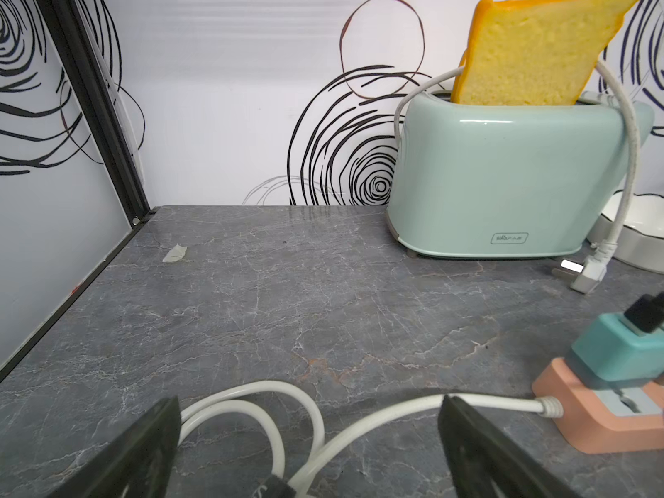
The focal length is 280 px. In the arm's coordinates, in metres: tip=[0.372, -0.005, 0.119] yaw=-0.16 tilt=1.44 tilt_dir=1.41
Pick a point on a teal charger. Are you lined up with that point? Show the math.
Teal charger: at (616, 357)
Going straight down, the gripper lands: below the picture
Gap right in the picture ~ 0.190 m
Gap up in the picture ~ 0.058 m
Picture right, in the arm's axes = (cos(yaw), sin(yaw)) = (cos(-0.16), sin(-0.16)) = (0.987, -0.159)
Picture up, in the arm's axes = (-sin(yaw), cos(yaw)) = (0.159, 0.987)
Move = gap right * picture right + gap up * picture up = 0.190 * (0.987, -0.159) + 0.058 * (0.159, 0.987) = (0.197, 0.027) m
Target = tip + move = (0.372, -0.005) + (0.197, 0.027) = (0.569, 0.022) m
Length of the move = sqrt(0.197**2 + 0.027**2) = 0.199 m
Lined up (within 0.02 m)? 0.199 >= 0.02, so no
